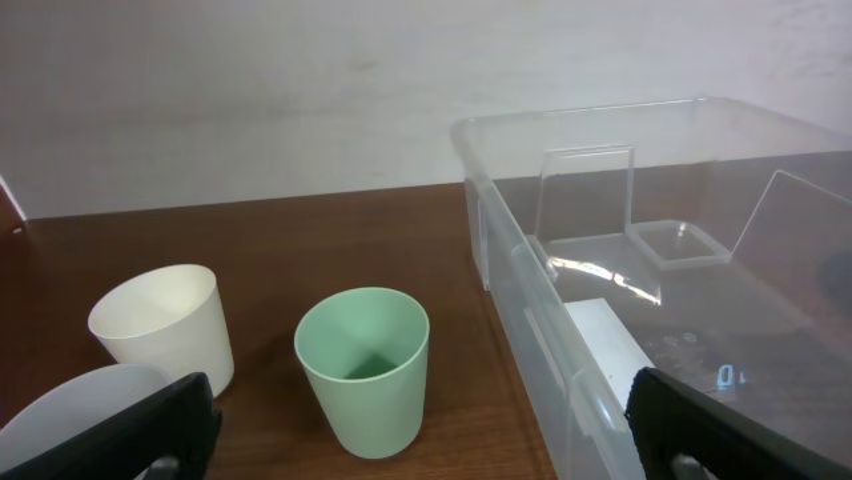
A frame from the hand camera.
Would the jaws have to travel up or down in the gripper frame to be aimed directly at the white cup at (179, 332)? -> down
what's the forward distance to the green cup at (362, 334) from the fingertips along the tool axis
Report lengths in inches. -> 6.4 inches
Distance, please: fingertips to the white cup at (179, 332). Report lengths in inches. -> 9.1 inches
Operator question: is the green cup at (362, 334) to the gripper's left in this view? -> yes
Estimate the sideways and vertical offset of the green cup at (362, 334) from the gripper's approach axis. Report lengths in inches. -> 1.7 inches left; 4.4 inches down
